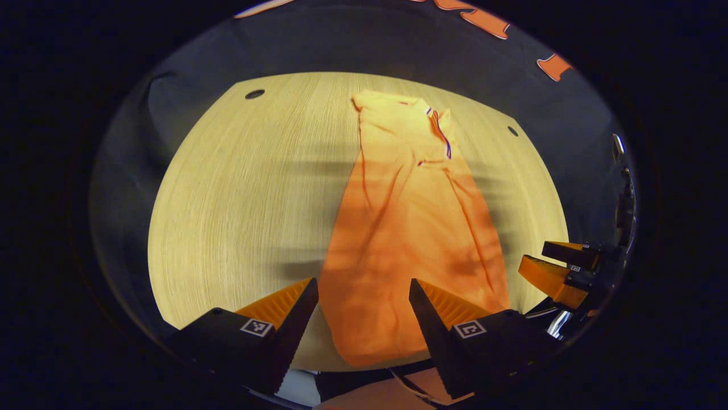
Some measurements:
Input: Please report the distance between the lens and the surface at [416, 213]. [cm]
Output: 25.0 cm
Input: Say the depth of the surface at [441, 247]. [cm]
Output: 23.5 cm
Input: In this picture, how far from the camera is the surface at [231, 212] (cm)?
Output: 22.0 cm
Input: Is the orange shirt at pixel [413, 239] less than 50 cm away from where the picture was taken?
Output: Yes
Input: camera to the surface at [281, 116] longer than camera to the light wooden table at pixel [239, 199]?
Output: Yes
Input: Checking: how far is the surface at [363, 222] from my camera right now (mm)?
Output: 237 mm
